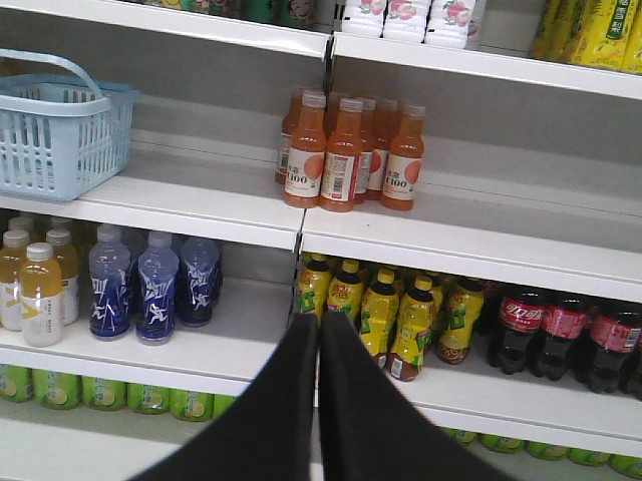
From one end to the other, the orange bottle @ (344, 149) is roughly 197 millimetres.
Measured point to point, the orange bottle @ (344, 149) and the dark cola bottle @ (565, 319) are 539 millimetres apart.
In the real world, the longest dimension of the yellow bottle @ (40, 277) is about 187 millimetres.
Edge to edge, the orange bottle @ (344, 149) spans 58 millimetres.
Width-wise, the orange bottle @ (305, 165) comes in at 57 millimetres.
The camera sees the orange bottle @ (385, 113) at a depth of 956 millimetres.
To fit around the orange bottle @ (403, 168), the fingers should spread 58 millimetres.
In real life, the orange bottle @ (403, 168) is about 197 millimetres long.
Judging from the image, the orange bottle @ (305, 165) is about 205 millimetres long.
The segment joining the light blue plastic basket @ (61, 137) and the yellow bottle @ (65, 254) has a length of 272 millimetres.
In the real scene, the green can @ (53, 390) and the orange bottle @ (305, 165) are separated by 740 millimetres, point to point.
